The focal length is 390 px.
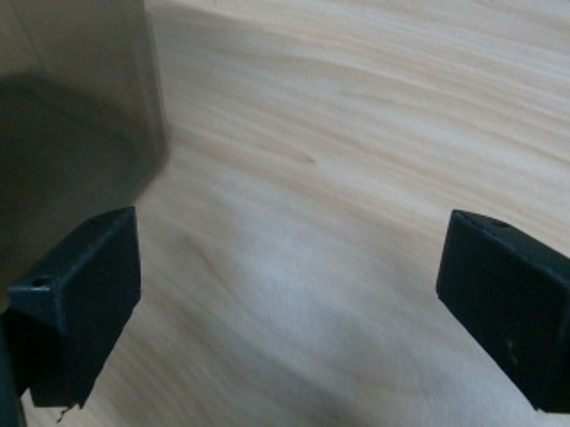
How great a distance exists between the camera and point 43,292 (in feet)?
0.194

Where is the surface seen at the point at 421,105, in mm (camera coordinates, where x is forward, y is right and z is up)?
(190, 64, 51)

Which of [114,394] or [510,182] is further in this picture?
[510,182]

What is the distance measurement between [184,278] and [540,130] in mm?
168

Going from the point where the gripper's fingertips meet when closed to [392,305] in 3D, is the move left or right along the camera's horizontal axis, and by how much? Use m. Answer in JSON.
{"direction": "right", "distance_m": 0.037}

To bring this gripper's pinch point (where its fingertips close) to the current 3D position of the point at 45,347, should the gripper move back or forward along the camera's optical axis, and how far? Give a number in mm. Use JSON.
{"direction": "back", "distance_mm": 51}

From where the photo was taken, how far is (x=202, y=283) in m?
0.134

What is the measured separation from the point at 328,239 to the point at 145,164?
0.278ft

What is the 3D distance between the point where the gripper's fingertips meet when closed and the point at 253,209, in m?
0.042

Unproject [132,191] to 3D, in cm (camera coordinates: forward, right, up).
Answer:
(15.6, -6.3, 0.9)

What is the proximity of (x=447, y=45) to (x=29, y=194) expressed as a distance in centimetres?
22.3

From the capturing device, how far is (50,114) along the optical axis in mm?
180

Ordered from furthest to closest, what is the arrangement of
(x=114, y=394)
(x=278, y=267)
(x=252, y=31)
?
(x=252, y=31)
(x=278, y=267)
(x=114, y=394)

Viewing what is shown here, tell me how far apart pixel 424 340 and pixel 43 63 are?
0.230 m

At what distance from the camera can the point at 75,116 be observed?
0.179 metres

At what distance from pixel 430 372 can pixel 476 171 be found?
8.8cm

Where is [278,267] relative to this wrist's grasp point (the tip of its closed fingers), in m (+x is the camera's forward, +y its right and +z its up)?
(0.026, -0.001, -0.013)

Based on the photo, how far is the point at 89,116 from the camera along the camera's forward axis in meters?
0.180

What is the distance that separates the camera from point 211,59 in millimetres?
208

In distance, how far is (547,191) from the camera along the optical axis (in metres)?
0.163

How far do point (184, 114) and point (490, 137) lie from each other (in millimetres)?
140

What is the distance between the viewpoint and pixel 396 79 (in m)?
0.202

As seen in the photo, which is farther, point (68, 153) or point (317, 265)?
point (68, 153)

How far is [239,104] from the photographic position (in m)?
0.188

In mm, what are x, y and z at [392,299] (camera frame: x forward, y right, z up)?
(134, 36, -29)

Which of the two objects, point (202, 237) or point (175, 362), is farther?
point (202, 237)

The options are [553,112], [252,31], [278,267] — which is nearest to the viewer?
[278,267]
